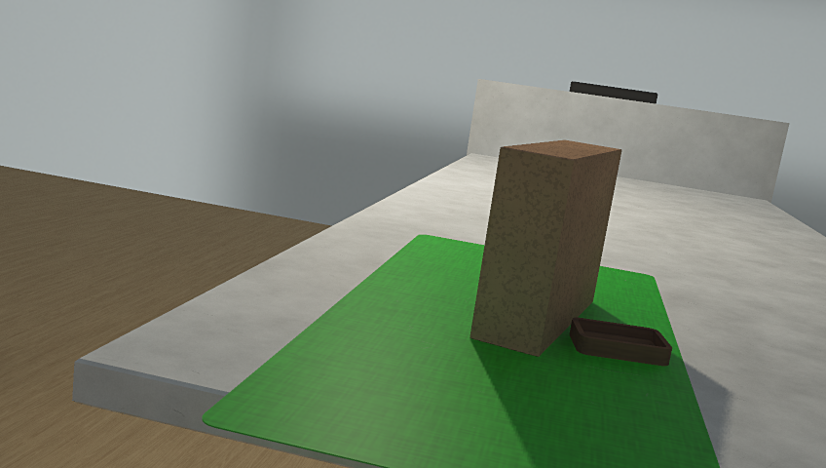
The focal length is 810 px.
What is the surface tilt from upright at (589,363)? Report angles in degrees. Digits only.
90
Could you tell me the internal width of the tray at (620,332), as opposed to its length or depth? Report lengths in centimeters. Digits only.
4
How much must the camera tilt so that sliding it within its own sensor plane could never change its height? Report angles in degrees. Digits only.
78
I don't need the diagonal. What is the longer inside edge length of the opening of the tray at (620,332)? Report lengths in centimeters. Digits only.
6
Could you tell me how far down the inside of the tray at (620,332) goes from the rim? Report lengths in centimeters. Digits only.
1
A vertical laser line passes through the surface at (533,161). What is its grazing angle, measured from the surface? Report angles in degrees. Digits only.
0
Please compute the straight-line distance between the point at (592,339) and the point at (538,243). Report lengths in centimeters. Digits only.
9
